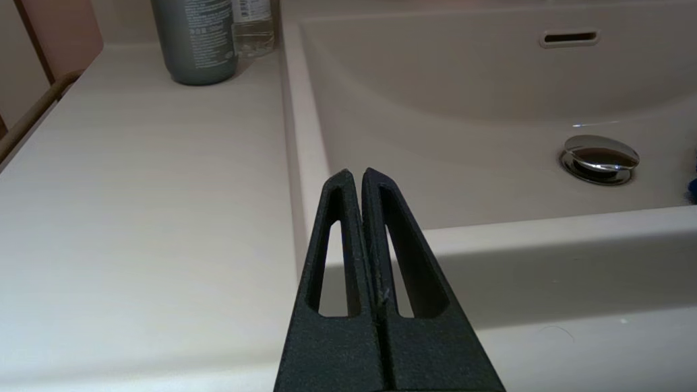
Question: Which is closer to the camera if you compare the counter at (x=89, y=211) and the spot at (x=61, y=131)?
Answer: the counter at (x=89, y=211)

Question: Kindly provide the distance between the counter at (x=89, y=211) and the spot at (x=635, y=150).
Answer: about 20.3 inches

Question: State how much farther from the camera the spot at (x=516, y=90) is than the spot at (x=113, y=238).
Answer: about 9.2 inches

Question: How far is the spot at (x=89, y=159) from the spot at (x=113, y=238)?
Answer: about 4.0 inches

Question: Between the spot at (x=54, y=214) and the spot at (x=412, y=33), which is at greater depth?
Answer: the spot at (x=412, y=33)

